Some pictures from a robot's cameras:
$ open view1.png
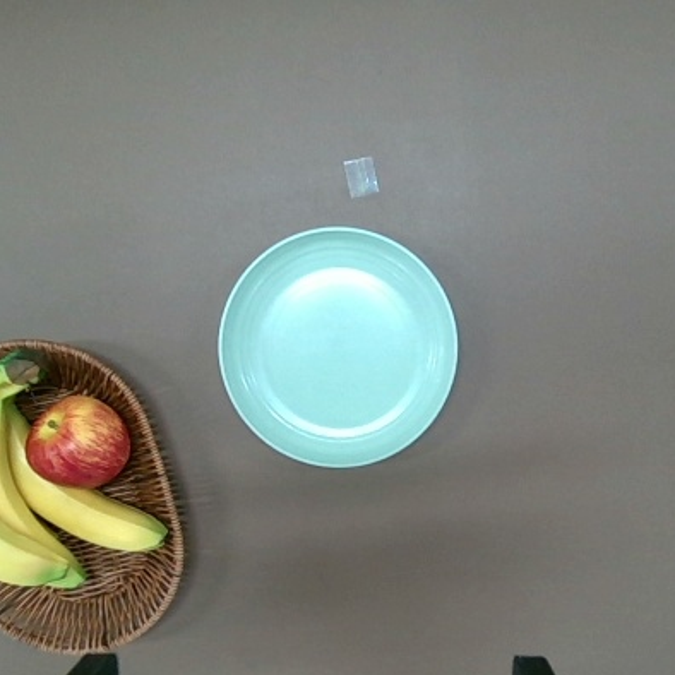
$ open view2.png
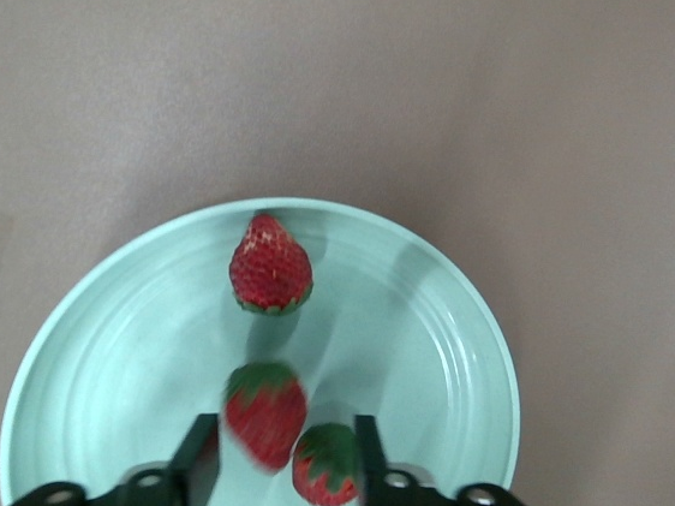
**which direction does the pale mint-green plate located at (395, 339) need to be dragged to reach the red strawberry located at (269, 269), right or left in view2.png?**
Left.

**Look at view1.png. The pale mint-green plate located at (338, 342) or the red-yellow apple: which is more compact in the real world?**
The red-yellow apple.

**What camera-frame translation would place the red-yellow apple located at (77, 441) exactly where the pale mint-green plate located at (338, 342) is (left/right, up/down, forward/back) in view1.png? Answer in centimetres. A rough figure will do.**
Right 20 centimeters / up 8 centimeters / forward 5 centimeters.

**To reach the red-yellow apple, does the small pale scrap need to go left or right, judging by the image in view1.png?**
Left.

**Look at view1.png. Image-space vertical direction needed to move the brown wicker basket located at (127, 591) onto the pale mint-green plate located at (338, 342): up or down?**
Up.

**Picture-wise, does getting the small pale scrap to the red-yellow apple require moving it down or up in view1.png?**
Down.

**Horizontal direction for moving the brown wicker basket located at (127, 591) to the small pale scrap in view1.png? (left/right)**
Right.

